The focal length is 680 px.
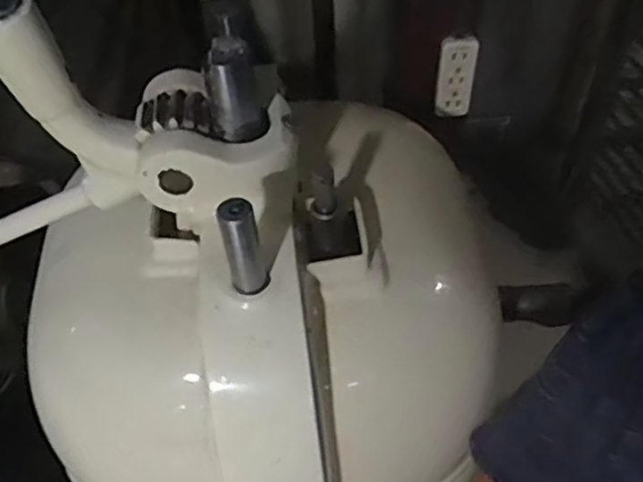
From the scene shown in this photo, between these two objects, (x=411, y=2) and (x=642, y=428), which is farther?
(x=411, y=2)

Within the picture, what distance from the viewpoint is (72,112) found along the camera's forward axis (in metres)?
0.50

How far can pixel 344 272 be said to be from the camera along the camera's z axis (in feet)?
1.73

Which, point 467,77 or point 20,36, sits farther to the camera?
point 467,77

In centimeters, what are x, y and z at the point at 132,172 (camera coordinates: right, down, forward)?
(-14.8, -5.4, 53.1)

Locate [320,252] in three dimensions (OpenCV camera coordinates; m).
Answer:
(-0.001, 0.010, 0.565)

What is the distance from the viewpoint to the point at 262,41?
65.68 inches

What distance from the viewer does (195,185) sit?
516 millimetres

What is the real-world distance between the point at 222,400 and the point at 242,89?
0.25 m

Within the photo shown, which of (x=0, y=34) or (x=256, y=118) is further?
(x=256, y=118)

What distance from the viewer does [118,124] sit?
0.52 meters

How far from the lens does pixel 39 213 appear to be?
0.60 m

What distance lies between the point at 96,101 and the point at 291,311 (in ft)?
2.49

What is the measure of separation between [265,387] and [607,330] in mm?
312

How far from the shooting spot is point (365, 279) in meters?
0.53

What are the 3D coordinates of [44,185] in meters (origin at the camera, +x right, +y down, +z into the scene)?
(-0.411, -0.082, 1.006)

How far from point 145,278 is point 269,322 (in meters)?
0.12

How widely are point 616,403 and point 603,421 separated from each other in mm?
19

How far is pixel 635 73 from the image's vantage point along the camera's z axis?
182.7 centimetres

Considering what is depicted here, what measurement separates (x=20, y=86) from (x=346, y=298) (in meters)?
0.28

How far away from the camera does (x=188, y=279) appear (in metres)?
0.55

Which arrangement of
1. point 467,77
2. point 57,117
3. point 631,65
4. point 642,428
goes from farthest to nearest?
1. point 631,65
2. point 467,77
3. point 57,117
4. point 642,428

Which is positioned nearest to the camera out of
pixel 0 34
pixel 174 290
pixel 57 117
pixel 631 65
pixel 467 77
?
pixel 0 34
